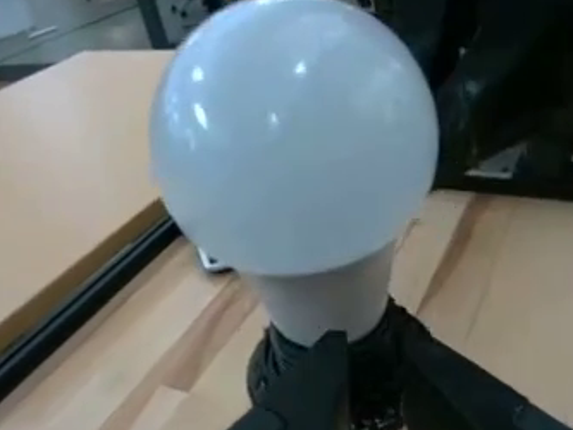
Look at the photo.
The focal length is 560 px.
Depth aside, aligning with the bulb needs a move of 0.015 meters left and 0.044 meters up.
